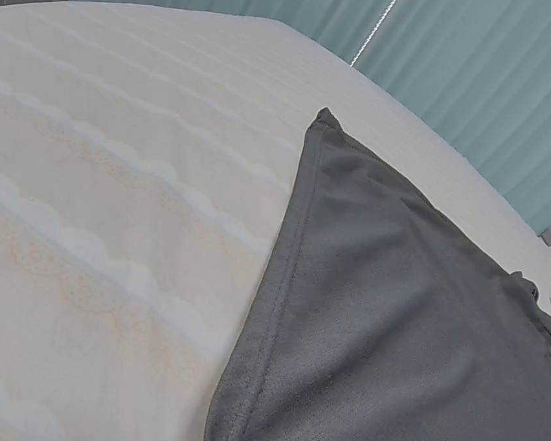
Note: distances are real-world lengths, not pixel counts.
Operator: How far would I have to move to get from pixel <449, 90> to pixel <297, 140> in a straight line?
Robot: roughly 147.5 centimetres
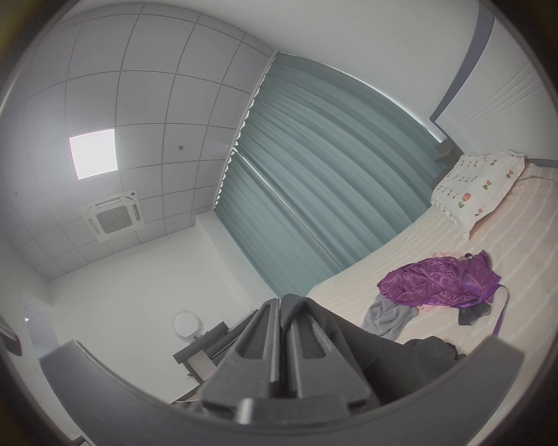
Operator: How far would I have to move to get from pixel <256, 87> to pixel <181, 163> in a straight line?
Robot: roughly 159.4 centimetres
